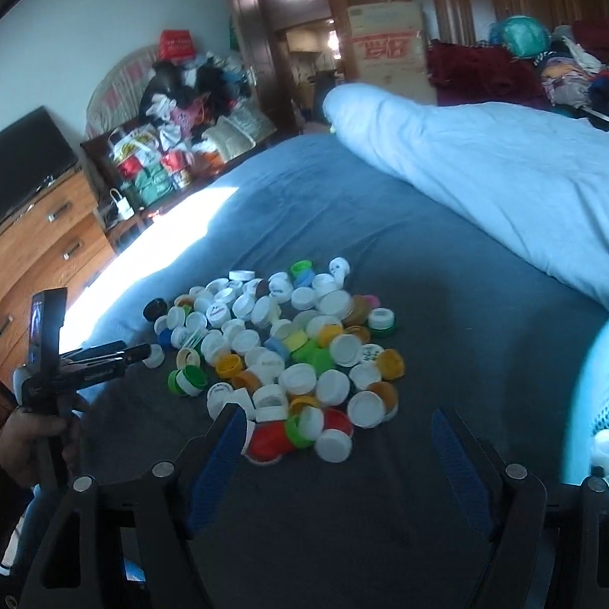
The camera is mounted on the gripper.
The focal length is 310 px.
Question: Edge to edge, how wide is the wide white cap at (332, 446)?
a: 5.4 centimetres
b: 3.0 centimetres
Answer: b

